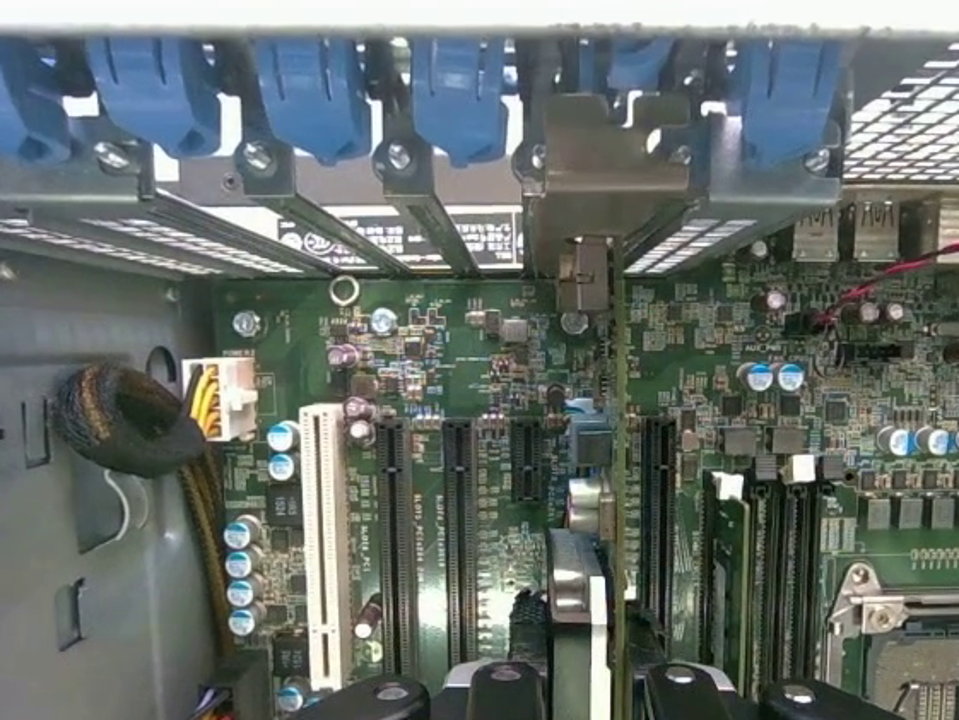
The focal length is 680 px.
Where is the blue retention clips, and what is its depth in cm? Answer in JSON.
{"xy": [453, 81], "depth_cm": 8.3}
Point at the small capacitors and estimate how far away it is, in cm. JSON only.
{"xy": [758, 377], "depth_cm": 20.7}
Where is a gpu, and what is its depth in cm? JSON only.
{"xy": [583, 594], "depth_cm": 13.3}
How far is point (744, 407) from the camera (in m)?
0.212
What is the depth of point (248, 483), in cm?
20.9
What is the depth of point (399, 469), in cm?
21.0
